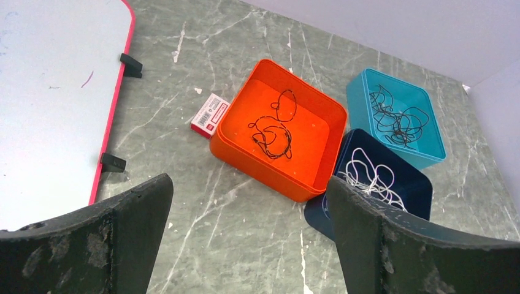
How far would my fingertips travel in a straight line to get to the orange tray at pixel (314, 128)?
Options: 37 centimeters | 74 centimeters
37 centimeters
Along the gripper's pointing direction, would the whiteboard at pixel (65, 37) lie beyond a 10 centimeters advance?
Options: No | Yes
Yes
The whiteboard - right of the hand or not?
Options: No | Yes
No
